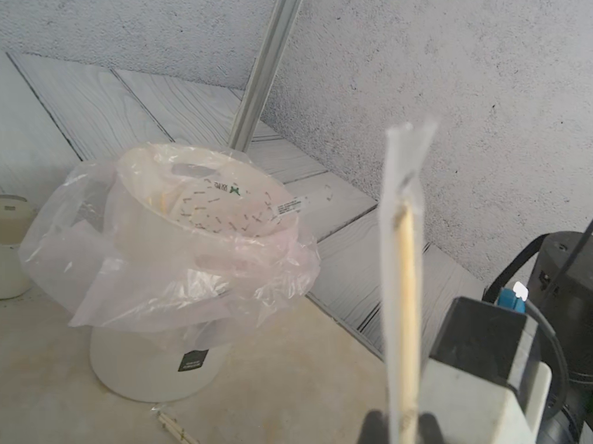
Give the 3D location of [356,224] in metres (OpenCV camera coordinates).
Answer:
(0.123, 0.004, 0.763)

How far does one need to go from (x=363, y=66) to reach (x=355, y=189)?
22.0cm

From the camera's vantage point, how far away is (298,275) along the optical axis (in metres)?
0.439

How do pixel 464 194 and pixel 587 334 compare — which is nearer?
pixel 587 334

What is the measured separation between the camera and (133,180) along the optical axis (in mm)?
455

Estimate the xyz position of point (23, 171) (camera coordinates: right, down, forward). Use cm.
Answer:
(-36.1, -6.8, 64.1)

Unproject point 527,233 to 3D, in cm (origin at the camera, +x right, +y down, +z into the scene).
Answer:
(38.7, 1.9, 58.7)

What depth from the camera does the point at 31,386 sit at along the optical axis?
19.80 inches

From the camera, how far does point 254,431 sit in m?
0.532

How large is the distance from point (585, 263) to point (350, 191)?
60.0 cm

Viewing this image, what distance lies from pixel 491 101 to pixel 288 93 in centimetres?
41.6

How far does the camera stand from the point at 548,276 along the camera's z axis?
0.175 m

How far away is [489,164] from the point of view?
1.990ft

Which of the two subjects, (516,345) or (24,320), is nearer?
(516,345)

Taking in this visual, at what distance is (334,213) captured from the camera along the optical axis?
2.569 feet

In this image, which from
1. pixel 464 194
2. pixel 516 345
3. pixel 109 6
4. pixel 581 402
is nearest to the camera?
pixel 516 345

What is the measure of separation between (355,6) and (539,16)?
327 mm

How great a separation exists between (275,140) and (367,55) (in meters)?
0.260

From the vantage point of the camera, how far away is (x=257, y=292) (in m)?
0.411

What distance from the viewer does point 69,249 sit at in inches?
14.97

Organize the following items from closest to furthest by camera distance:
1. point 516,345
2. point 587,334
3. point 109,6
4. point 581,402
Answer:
point 516,345 → point 587,334 → point 581,402 → point 109,6

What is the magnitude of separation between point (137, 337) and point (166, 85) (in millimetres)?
420

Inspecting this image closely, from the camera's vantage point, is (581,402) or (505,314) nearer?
(505,314)
